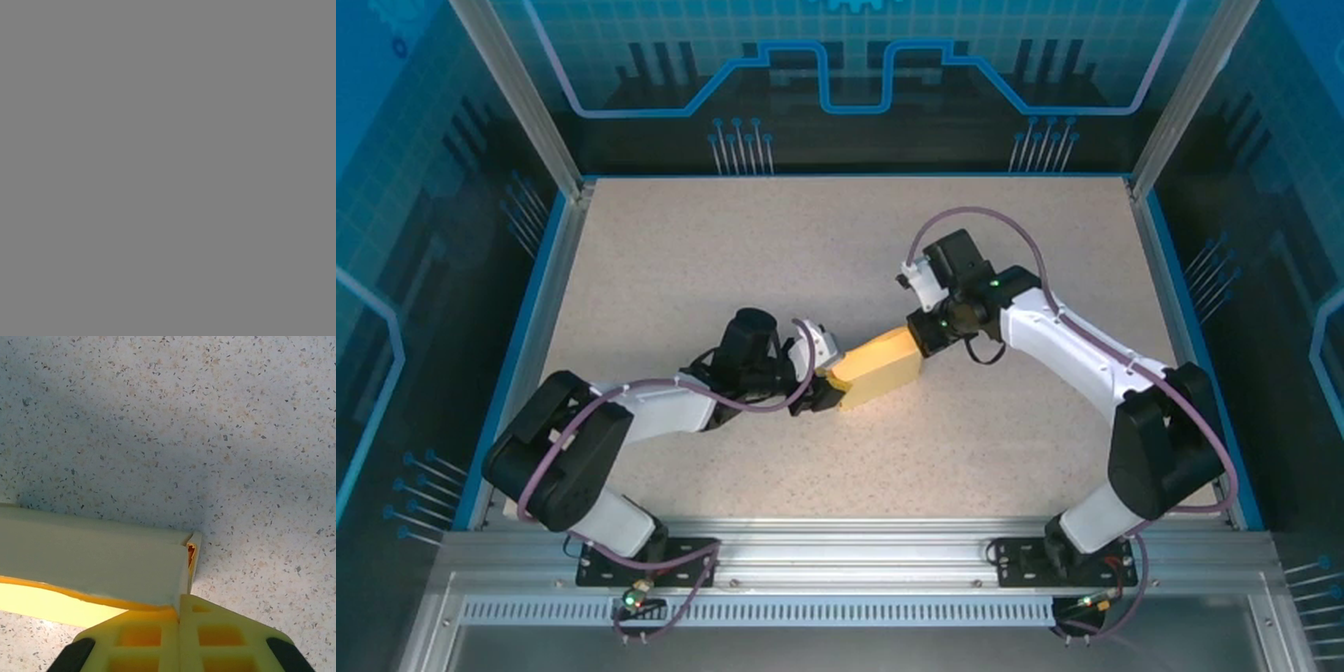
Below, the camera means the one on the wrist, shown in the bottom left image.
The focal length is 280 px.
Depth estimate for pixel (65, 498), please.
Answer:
0.224 metres
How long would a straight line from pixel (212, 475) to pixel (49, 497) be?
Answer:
0.133 metres
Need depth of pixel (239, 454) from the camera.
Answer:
0.207 metres
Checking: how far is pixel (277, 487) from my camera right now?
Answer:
0.202 metres
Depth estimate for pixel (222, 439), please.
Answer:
0.209 metres
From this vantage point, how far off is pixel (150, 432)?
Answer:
0.217 metres
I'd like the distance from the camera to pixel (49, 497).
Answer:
0.226 metres
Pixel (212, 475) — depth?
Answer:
0.209 metres
